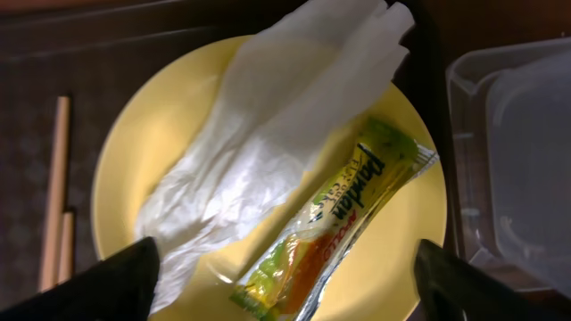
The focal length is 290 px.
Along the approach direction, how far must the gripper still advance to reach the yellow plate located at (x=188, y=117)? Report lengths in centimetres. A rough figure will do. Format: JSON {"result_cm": 9}
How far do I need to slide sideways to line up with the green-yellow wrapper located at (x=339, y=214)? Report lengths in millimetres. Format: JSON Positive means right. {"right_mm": 30}
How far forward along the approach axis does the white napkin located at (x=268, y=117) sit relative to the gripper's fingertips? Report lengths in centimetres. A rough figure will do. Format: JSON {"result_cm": 7}
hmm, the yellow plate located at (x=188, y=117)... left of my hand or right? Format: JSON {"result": "left"}
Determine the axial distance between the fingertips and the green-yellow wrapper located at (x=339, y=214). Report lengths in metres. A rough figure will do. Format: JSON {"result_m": 0.06}
